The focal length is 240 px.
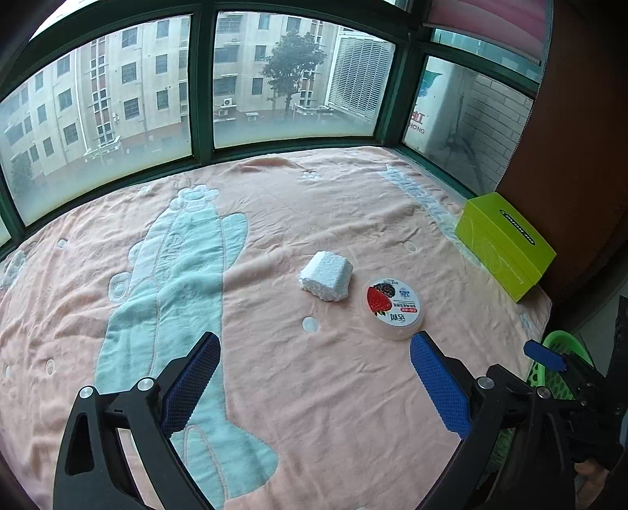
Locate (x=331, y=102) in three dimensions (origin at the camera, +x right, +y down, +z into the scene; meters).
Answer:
(0.056, -0.498, 0.606)

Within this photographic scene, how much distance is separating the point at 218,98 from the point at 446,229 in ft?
1.989

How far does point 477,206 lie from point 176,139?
0.685 meters

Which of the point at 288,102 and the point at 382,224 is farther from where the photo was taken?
the point at 288,102

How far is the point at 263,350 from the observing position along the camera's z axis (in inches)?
9.91

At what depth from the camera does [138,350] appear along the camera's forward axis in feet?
0.717

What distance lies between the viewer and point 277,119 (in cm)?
57.3

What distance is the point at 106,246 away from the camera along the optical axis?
12.09 inches

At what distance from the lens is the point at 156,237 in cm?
34.1

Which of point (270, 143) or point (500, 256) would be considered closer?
point (500, 256)

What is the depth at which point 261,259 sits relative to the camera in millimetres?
333

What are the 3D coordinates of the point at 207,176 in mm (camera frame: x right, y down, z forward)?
(-236, -202, 475)

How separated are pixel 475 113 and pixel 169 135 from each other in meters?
1.325

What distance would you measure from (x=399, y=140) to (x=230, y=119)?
1.989 feet

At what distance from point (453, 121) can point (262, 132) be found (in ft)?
2.822

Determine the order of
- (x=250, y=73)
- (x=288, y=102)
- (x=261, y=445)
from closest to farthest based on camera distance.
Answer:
(x=261, y=445)
(x=250, y=73)
(x=288, y=102)

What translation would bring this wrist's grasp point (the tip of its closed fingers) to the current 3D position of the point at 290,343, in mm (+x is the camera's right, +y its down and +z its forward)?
(-26, 51, 131)

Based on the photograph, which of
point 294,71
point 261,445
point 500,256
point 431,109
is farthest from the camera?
point 431,109

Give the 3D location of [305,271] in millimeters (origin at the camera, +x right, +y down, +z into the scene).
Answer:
(-10, 5, 306)

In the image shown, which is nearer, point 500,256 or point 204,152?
point 500,256

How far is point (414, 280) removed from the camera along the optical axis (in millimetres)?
349

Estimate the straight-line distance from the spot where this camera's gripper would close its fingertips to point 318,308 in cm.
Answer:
16.8

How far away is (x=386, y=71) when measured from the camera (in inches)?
22.85

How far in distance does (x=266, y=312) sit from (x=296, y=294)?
0.152ft

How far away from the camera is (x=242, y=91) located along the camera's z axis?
460 millimetres

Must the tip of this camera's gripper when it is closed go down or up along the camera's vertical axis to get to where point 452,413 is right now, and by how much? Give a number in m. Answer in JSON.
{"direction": "down", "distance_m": 0.018}

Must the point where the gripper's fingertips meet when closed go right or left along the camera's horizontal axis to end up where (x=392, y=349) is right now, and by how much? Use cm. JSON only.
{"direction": "right", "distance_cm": 9.6}
